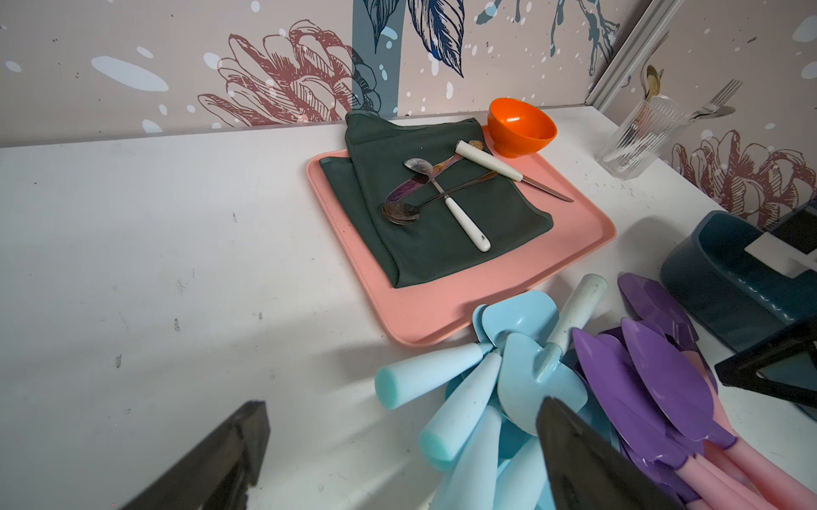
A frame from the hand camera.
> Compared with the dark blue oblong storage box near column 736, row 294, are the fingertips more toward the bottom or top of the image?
bottom
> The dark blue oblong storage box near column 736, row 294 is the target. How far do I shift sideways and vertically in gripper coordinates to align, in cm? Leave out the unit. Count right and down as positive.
(36, 9)
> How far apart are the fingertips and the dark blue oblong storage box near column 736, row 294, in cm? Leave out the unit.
42
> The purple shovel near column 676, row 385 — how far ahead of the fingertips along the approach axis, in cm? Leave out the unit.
12
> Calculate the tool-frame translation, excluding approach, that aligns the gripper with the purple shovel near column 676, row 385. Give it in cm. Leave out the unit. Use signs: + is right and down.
(25, 14)
